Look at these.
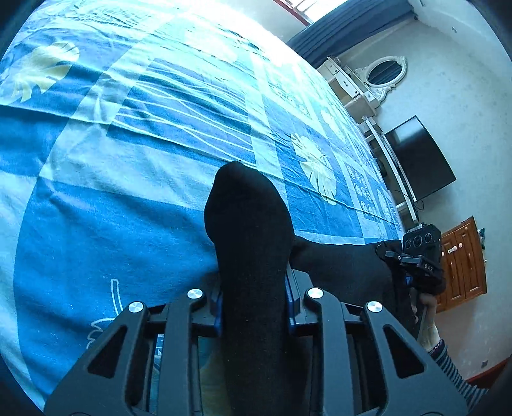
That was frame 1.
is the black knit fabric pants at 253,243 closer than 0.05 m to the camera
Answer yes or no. no
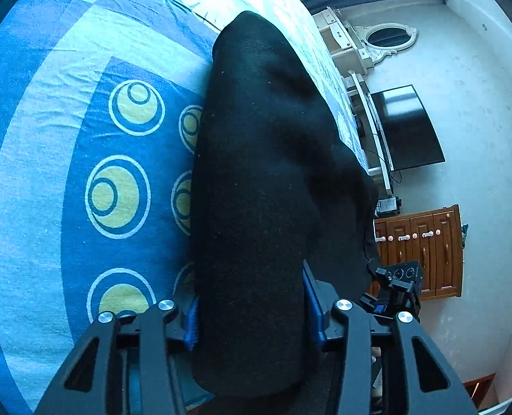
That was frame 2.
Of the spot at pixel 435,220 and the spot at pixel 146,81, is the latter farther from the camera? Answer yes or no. no
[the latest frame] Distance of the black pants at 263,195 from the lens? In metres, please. approx. 0.09 m
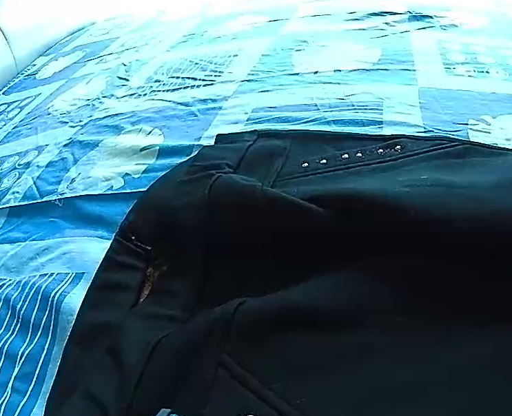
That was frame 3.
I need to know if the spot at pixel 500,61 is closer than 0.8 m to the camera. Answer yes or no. yes
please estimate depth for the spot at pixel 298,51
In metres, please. approx. 0.60 m
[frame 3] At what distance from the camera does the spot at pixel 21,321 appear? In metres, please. approx. 0.29 m
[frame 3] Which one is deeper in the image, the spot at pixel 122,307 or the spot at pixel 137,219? the spot at pixel 137,219
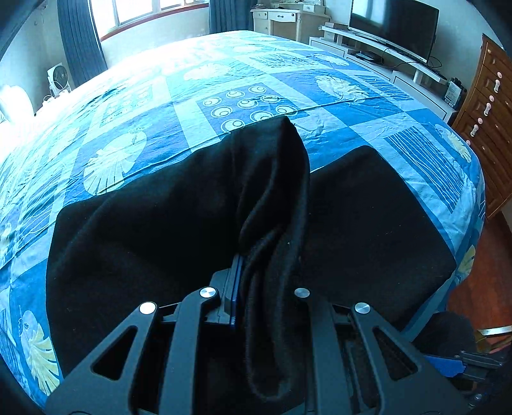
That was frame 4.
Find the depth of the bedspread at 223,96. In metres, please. approx. 0.31 m
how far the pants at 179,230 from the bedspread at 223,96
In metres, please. approx. 0.29 m
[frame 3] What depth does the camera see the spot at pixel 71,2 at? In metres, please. approx. 1.16 m
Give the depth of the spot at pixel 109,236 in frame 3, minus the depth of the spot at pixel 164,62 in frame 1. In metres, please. 0.17 m
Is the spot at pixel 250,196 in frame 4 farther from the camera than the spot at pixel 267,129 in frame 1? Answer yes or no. no
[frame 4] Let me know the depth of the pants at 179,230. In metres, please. approx. 0.12 m
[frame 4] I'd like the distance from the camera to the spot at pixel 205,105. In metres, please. approx. 0.29 m
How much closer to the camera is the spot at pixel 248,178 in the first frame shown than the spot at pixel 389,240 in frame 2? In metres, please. 1.16 m
